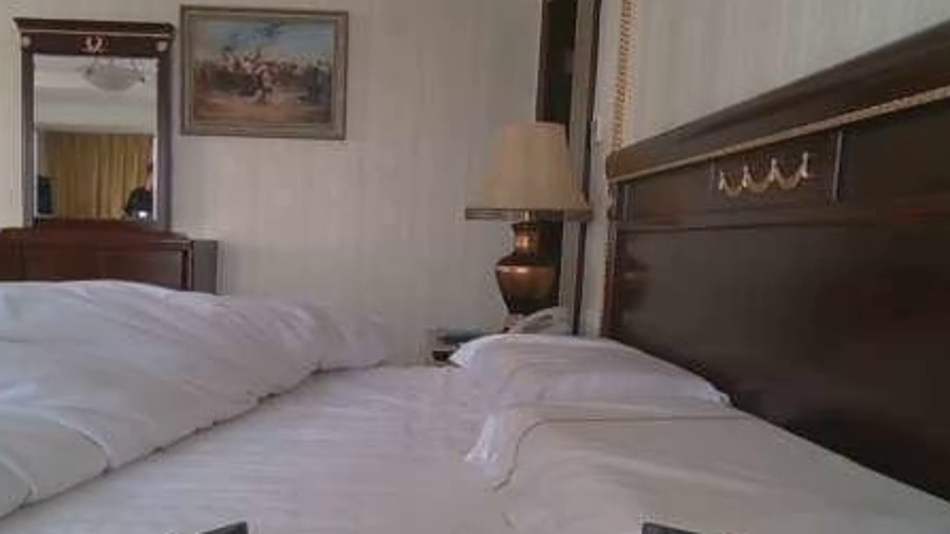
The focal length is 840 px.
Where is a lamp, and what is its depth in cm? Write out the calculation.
Location: (532, 192)
Endpoints: (501, 132), (555, 294)
Span in pixels = √((555 - 501)² + (294 - 132)²) = 171 px
Actual span ≈ 57.7 cm
Distance from the camera = focal length · actual span / span in pixels = 840 · 57.7 / 171 = 283.4 cm
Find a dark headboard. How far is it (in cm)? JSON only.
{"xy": [863, 245], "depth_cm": 112.8}
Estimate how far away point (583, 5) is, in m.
3.003
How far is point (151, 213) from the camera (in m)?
4.066
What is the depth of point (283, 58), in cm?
401.1
